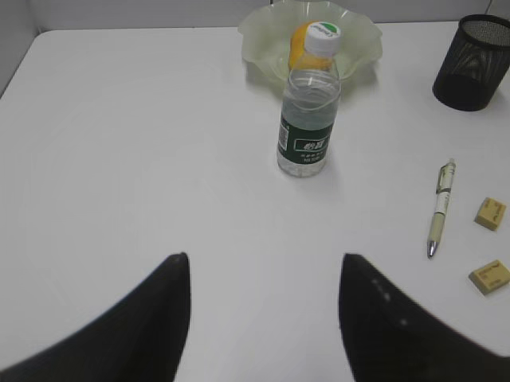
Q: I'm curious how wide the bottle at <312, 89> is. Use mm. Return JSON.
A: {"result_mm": 53}
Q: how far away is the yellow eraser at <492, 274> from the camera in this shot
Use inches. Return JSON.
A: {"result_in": 14.3}
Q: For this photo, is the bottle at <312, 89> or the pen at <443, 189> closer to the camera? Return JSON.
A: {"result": "bottle"}
